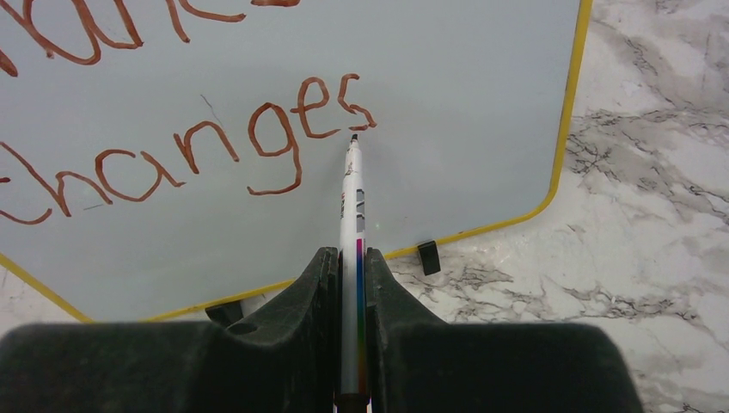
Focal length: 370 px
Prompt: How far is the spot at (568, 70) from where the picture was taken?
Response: 20.0 centimetres

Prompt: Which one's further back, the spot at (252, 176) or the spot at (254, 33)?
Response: the spot at (252, 176)

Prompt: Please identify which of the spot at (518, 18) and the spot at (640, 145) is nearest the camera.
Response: the spot at (518, 18)

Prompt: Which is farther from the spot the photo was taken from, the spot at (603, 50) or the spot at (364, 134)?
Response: the spot at (603, 50)

